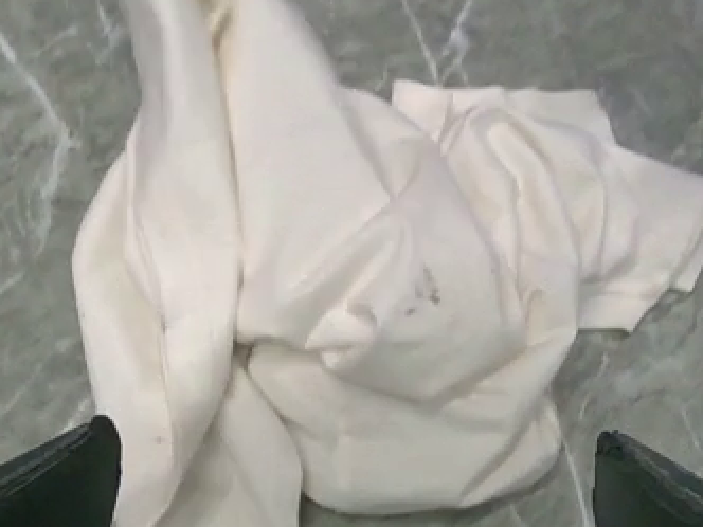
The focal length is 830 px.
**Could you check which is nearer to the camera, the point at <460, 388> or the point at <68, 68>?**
the point at <460, 388>

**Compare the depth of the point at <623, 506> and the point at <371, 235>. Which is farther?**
the point at <371, 235>

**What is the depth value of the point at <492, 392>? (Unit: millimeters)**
370 mm

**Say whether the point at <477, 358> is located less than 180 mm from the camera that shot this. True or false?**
false

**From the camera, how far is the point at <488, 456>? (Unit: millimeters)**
368 mm

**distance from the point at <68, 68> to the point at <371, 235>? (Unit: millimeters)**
249 mm

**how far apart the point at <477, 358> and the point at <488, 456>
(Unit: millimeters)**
46 mm

